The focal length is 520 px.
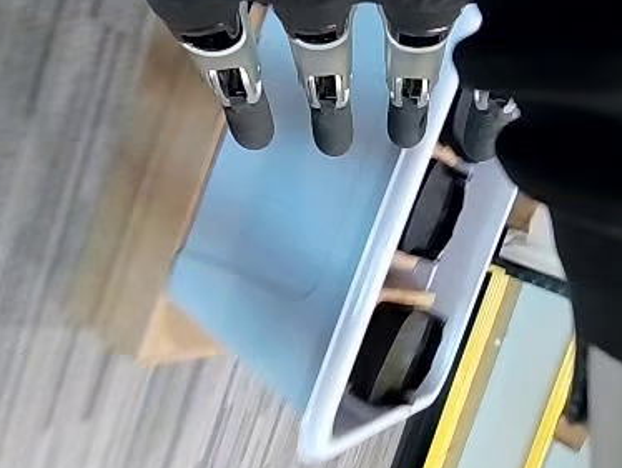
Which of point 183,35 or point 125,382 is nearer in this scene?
point 183,35

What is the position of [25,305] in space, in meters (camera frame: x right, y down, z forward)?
(-0.325, 0.083, 0.630)

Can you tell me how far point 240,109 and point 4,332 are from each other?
1.897ft

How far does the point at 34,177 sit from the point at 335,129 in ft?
1.673

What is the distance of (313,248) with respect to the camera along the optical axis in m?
0.467

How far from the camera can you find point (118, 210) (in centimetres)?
64.9

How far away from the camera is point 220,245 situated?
547 mm

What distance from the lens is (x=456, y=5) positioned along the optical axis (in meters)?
0.111

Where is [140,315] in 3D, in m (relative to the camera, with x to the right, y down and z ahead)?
(-0.191, 0.093, 0.608)

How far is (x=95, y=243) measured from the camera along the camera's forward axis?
0.664m

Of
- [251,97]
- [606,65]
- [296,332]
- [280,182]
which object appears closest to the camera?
[606,65]

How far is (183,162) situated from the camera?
601 millimetres

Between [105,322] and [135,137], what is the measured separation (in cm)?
22.2

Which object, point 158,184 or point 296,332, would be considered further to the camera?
point 158,184

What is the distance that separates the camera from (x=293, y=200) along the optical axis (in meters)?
0.500

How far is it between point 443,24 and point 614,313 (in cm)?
9.0

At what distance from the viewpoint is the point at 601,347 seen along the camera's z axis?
0.065 meters

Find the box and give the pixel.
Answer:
[296,257]
